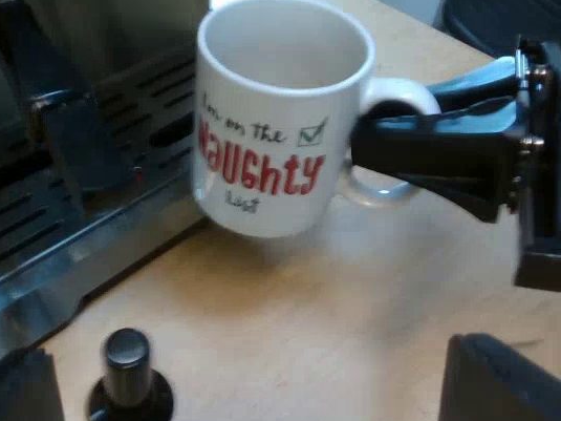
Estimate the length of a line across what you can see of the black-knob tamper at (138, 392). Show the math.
Physical size ≈ 4.5 cm
Edges: (98, 381), (172, 402)
Apparent size = √((172 − 98)² + (402 − 381)²) = 77 px
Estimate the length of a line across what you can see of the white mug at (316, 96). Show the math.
Physical size ≈ 11.2 cm
Edges: (311, 225), (321, 4)
Apparent size = √((321 − 311)² + (225 − 4)²) = 221 px
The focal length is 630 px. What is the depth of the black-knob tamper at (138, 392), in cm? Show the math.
Distance = focal length × physical size ÷ apparent size = 630 × 4.5 ÷ 77 = 36.8 cm
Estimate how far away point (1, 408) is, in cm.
9.4
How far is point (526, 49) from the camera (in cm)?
30.3
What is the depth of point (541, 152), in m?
0.259
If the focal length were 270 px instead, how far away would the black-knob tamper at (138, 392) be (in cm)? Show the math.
Distance = focal length × physical size ÷ apparent size = 270 × 4.5 ÷ 77 = 15.8 cm
